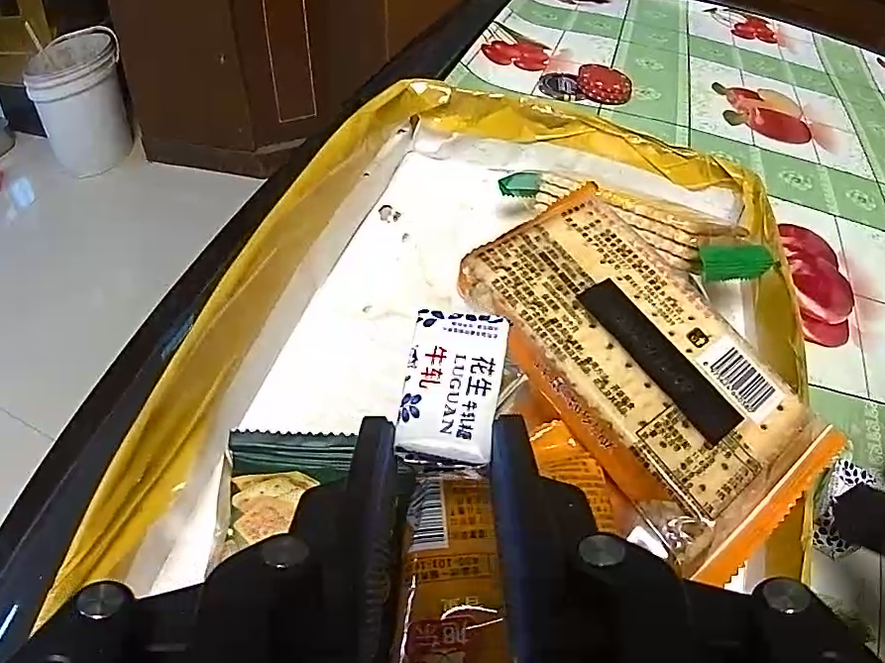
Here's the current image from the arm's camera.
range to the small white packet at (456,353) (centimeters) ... 12.9
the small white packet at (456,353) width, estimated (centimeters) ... 1.9
